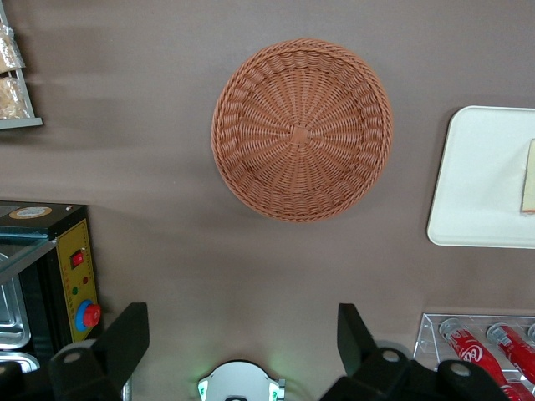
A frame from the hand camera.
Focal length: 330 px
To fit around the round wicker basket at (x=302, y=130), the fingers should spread 290 millimeters.
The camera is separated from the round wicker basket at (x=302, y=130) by 565 millimeters.
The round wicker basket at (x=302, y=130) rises 59 millimeters from the table.
